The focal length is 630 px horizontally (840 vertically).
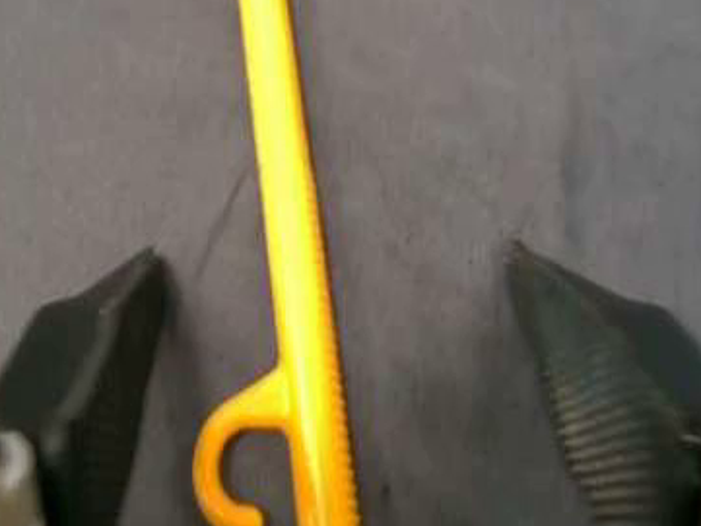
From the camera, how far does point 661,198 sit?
15.7 centimetres

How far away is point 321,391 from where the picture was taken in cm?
13.5

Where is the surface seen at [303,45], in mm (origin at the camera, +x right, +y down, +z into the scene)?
(-12, -40, 156)

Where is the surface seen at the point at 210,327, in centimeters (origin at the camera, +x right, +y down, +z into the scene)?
(-3.3, 1.1, 14.3)

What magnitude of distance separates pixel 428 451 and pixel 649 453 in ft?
0.187

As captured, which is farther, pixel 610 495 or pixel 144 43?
pixel 144 43

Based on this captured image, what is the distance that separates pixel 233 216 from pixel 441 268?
49 mm

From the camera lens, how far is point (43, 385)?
3.46 inches

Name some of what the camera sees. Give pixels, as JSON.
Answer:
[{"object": "hanger", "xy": [296, 313]}]

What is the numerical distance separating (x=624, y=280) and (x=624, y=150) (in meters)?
0.025

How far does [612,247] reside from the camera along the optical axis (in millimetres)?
152

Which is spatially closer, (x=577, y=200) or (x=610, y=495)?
(x=610, y=495)

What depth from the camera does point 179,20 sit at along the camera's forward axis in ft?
0.504

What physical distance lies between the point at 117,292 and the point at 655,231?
0.399 feet

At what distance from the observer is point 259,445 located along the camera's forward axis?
140 mm

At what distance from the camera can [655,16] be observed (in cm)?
17.0

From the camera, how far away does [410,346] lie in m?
0.146
